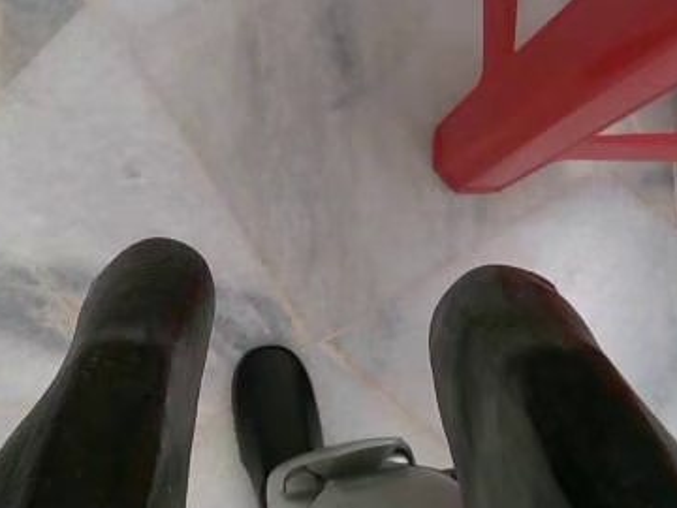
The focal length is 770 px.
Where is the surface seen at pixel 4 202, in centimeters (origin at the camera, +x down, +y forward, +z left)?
(-4.4, 62.4, 28.6)

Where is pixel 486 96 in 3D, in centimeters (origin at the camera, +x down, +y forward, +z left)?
(-12.1, 59.8, -11.1)

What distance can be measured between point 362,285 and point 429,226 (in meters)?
0.081

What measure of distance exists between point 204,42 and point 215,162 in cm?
11.0

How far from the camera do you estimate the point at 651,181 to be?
2.396ft

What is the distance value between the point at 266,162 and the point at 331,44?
125 millimetres

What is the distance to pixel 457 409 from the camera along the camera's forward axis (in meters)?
0.098

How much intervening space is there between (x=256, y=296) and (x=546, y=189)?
11.04 inches

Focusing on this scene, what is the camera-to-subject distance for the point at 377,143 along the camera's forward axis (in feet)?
2.253

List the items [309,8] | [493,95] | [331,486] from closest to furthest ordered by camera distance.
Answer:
[331,486]
[493,95]
[309,8]

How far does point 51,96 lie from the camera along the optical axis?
0.642m

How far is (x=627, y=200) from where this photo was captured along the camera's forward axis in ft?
2.373

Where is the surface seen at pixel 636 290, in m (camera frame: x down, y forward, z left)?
(0.033, 0.716, -0.268)

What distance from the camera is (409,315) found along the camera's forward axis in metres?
0.674

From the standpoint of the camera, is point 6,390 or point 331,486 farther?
point 6,390

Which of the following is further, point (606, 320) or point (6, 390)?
point (606, 320)

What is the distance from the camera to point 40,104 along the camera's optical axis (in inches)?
25.17

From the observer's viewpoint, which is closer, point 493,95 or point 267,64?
point 493,95

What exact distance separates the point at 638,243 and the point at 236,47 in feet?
1.333

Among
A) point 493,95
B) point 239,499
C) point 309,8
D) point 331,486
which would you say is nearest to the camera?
point 331,486

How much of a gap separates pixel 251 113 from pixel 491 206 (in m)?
0.230

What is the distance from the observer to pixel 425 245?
0.684 m

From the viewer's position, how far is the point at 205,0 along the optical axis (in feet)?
2.215
